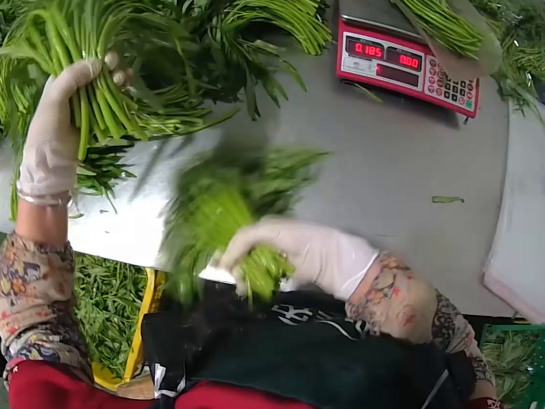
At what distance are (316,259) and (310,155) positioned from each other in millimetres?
256

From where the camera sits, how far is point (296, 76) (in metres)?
0.530

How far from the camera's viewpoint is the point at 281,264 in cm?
29.1

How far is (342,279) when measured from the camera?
0.273m

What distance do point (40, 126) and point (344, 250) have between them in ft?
0.968

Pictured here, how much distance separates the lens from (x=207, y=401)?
0.173 metres

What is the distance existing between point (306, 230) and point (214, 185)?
0.419 ft

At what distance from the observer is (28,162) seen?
0.648ft

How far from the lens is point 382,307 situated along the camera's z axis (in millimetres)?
262

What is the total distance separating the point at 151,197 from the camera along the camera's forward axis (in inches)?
19.31

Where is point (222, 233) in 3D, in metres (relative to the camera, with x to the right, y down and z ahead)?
(-0.053, 0.031, 0.309)

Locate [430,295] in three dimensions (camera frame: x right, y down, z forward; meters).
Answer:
(0.165, 0.084, 0.261)

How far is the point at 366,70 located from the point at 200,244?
422mm

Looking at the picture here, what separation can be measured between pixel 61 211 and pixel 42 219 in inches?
0.84

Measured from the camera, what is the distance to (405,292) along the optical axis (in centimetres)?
26.3

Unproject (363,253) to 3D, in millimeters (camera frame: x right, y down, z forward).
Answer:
(86, 43, 268)

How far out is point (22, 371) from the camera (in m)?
0.161
